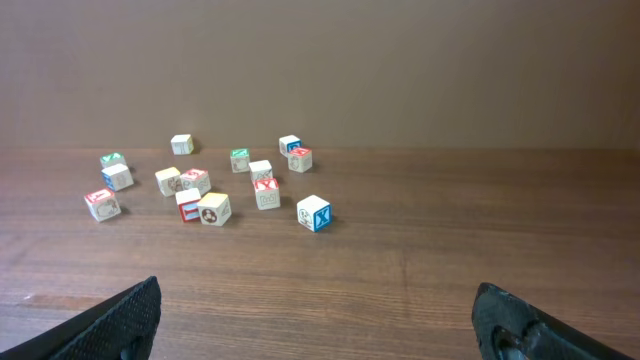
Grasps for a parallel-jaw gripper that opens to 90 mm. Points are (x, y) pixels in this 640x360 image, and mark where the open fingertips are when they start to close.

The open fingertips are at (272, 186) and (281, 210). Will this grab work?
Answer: Yes

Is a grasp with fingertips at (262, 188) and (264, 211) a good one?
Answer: Yes

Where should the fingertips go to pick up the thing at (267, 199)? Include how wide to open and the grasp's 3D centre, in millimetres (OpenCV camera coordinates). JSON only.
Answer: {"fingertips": [[249, 202], [286, 196]], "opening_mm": 52, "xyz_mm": [-69, 28, 459]}

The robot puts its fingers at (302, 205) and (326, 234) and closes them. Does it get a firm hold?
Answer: Yes

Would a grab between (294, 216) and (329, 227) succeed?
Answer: Yes

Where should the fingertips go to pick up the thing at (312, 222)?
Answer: [[290, 220], [338, 221]]

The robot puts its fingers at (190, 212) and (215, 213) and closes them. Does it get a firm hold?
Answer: No

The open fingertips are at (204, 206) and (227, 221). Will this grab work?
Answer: No

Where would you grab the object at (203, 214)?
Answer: [[172, 210], [233, 214]]

